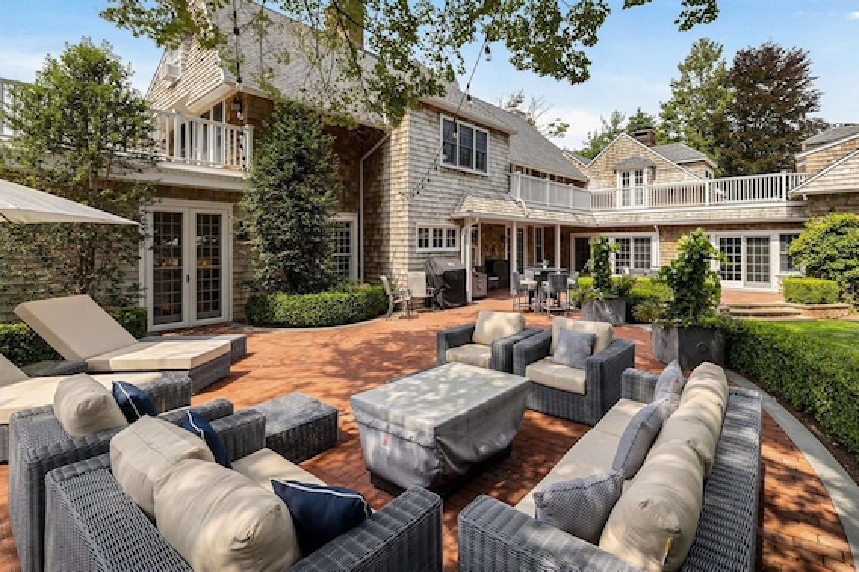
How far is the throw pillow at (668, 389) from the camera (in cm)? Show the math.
Opposite edges: (677, 361), (663, 409)
True size ~ 35.8 cm
Size in the image = sqrt((677 - 663)**2 + (409 - 361)**2) = 50 px
Focal length ~ 420 px
Distance from the camera = focal length * true size / size in the image = 420 * 35.8 / 50 = 300.7 cm
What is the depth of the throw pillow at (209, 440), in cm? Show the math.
Opposite edges: (185, 413), (231, 462)
True size ~ 37.7 cm
Size in the image = sqrt((231 - 185)**2 + (462 - 413)**2) = 67 px
Distance from the camera = focal length * true size / size in the image = 420 * 37.7 / 67 = 236.3 cm
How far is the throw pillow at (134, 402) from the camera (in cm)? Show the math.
Opposite edges: (115, 381), (137, 419)
True size ~ 30.4 cm
Size in the image = sqrt((137 - 115)**2 + (419 - 381)**2) = 44 px
Distance from the camera = focal length * true size / size in the image = 420 * 30.4 / 44 = 290.2 cm
